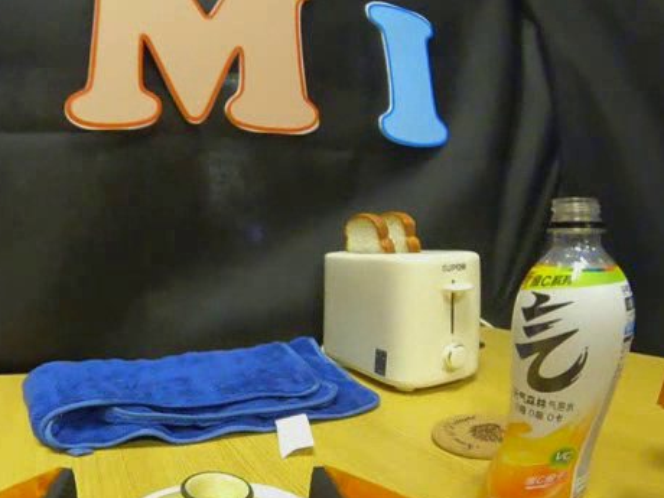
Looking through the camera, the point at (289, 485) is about 29.2 centimetres away.
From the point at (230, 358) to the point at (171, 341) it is 9.4 centimetres.
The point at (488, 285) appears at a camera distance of 77.7 centimetres.
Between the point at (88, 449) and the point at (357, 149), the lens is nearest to the point at (88, 449).
